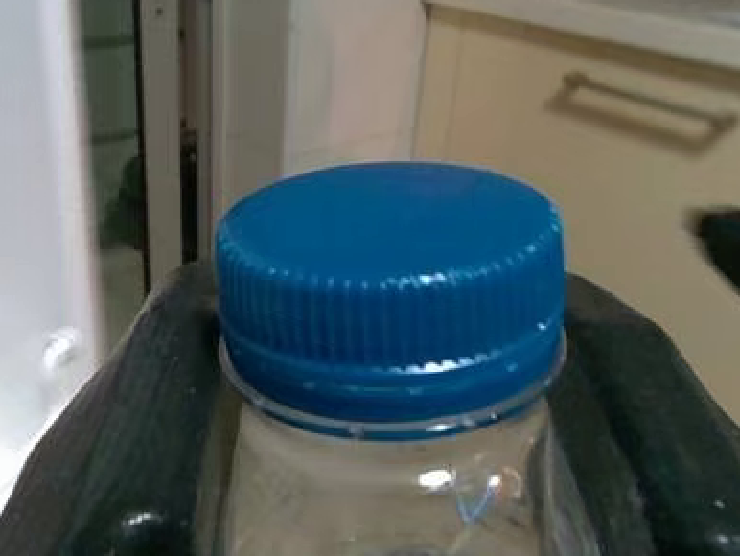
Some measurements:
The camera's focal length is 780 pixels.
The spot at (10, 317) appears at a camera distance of 252mm.
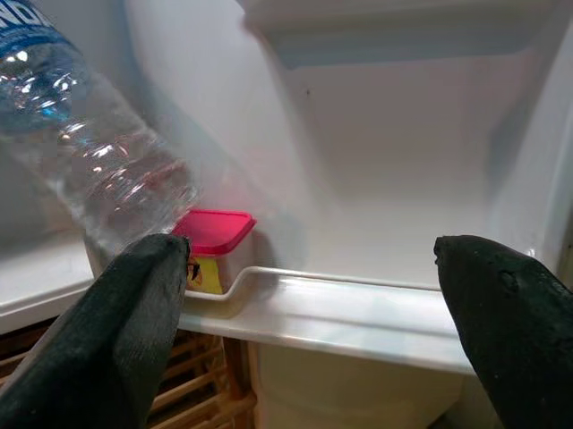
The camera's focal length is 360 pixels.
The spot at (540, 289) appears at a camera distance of 66mm.
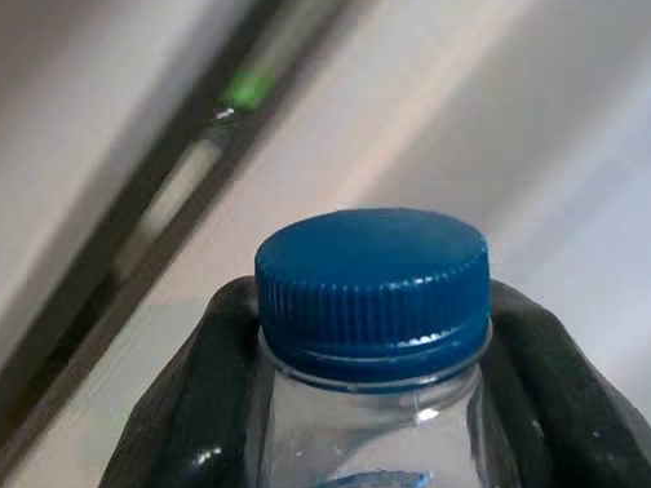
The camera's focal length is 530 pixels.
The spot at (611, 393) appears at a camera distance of 63mm.
